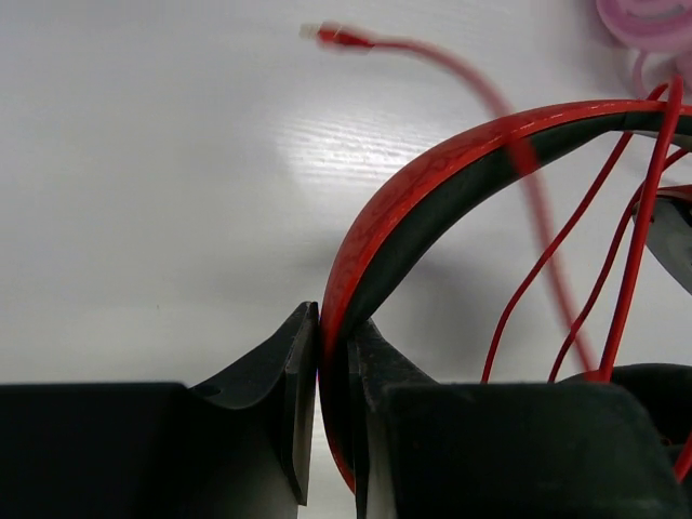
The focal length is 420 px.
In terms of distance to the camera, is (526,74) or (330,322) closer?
(330,322)

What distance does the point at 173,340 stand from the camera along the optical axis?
22.4cm

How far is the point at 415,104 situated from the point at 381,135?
0.098 ft

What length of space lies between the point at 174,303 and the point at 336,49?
169 mm

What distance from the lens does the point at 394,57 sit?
0.25 metres

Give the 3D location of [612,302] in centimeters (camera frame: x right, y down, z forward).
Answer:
(18.2, 2.5, 28.9)

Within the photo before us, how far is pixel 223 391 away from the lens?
72 millimetres

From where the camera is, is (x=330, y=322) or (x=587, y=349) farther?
(x=587, y=349)

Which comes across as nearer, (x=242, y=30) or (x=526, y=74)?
(x=242, y=30)

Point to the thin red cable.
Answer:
(553, 248)

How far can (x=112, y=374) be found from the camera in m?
0.22

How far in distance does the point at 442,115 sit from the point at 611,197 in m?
0.14

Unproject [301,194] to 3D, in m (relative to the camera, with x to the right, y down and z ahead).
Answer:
(-0.027, -0.040, 0.238)

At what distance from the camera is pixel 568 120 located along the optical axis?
104mm

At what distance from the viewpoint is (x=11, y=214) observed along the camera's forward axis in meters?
0.20

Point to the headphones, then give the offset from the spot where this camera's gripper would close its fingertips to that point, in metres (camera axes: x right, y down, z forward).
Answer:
(433, 174), offset (0.027, -0.039, -0.045)

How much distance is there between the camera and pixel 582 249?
0.28 meters

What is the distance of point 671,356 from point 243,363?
335mm

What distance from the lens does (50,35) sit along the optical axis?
0.681ft
